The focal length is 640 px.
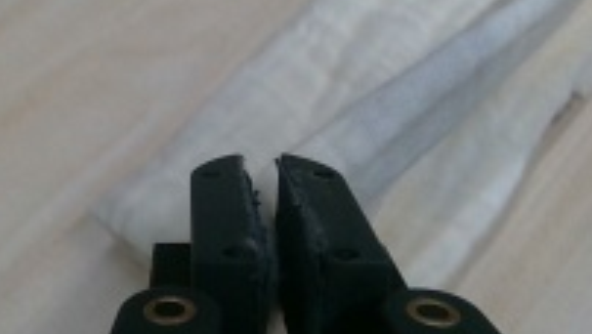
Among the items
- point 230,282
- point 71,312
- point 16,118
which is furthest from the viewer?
point 16,118

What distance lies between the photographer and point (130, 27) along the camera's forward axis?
0.602 feet

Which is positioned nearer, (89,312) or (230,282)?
(230,282)

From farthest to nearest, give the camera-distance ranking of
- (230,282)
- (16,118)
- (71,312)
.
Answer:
1. (16,118)
2. (71,312)
3. (230,282)

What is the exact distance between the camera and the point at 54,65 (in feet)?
0.575

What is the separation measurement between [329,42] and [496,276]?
76 mm

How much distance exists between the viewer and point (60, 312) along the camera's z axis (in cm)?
14.3

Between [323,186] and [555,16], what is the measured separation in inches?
4.79

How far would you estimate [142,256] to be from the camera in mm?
147

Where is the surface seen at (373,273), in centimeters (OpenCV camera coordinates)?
(0.9, 1.3, 7.9)

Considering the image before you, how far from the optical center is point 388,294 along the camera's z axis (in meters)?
0.079

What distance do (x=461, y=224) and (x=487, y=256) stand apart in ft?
0.036

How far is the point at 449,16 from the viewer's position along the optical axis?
18.6 cm

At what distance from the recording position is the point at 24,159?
0.528ft

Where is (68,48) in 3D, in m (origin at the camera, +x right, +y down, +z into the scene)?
(-0.066, -0.035, 0.179)

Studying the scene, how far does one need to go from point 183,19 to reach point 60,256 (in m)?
0.079

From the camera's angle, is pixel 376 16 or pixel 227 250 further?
pixel 376 16

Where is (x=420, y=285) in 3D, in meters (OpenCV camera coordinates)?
(0.026, 0.025, 0.139)

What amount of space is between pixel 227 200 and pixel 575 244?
103 mm

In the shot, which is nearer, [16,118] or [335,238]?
[335,238]

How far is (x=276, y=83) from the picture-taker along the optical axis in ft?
0.574

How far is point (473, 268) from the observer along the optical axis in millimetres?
154
